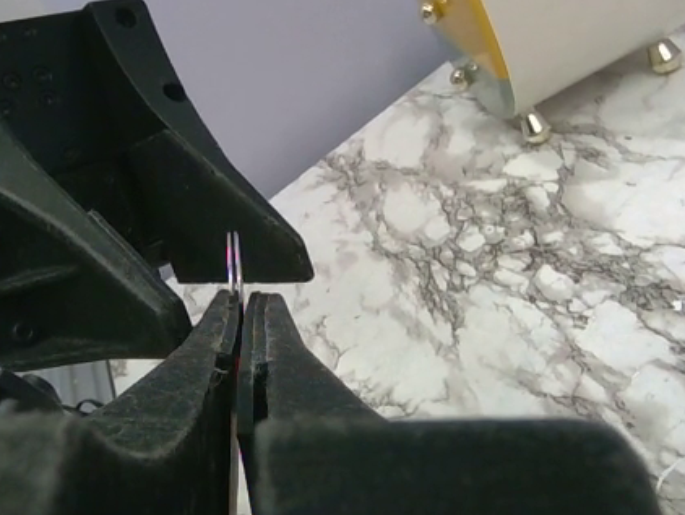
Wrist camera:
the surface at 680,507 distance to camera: 349 millimetres
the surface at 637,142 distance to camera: 550 millimetres
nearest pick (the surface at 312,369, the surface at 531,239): the surface at 312,369
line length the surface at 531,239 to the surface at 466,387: 141 millimetres
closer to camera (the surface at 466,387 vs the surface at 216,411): the surface at 216,411
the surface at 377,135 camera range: 769 millimetres
